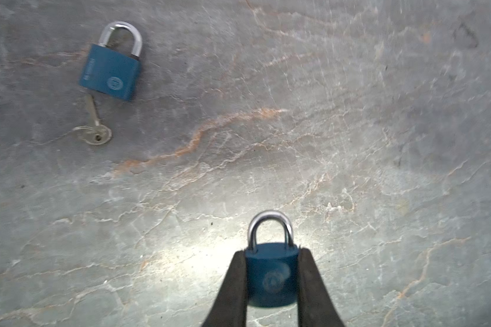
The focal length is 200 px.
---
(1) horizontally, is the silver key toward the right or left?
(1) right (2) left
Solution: 2
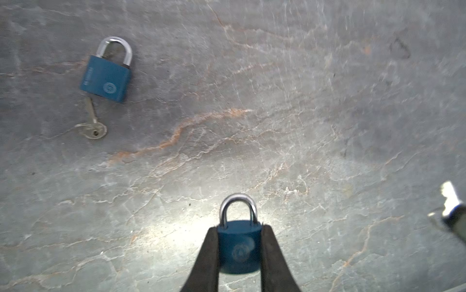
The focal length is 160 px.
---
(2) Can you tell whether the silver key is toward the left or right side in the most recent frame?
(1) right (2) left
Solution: 2
